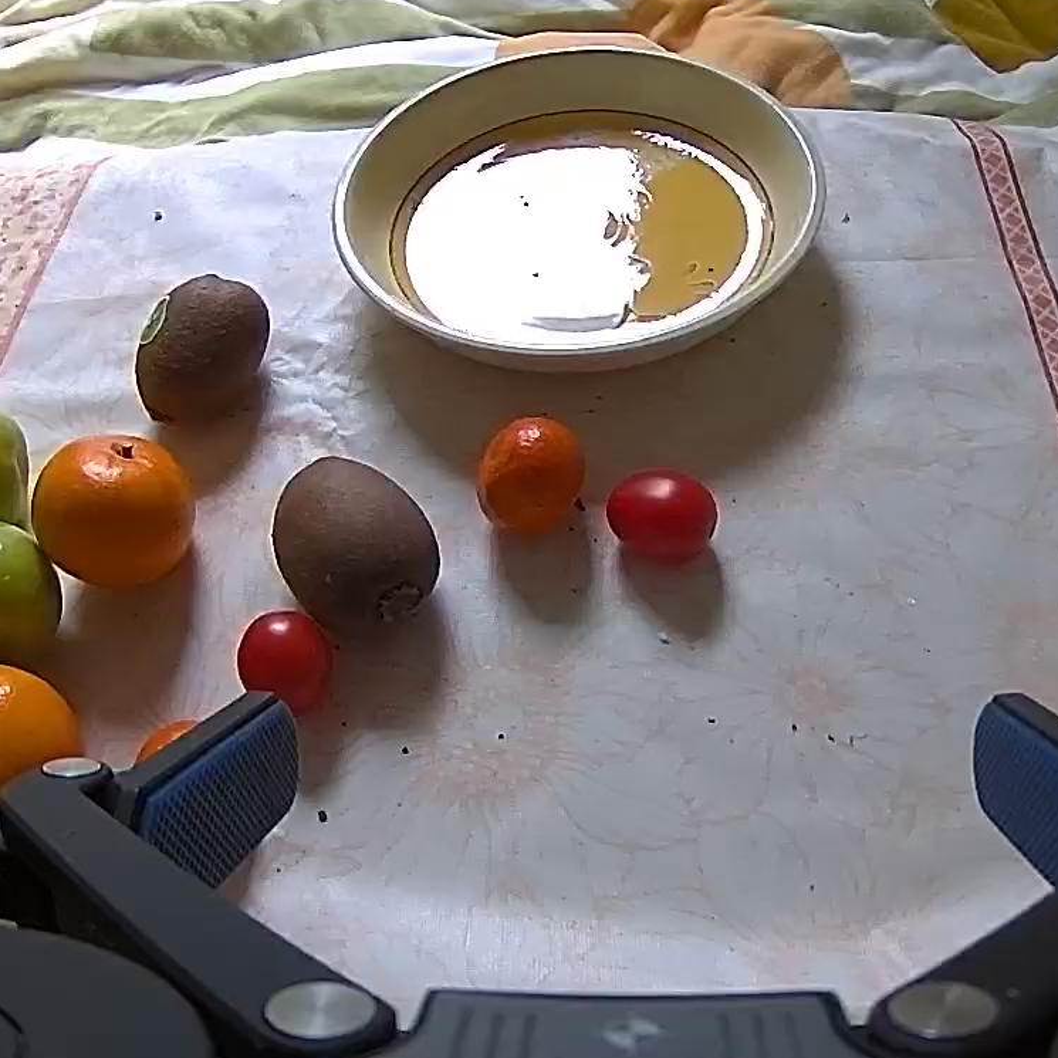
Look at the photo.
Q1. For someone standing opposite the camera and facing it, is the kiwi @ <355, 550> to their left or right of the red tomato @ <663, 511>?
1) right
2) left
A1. 1) right

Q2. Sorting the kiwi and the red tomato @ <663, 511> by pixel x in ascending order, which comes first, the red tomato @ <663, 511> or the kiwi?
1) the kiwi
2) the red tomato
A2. 1) the kiwi

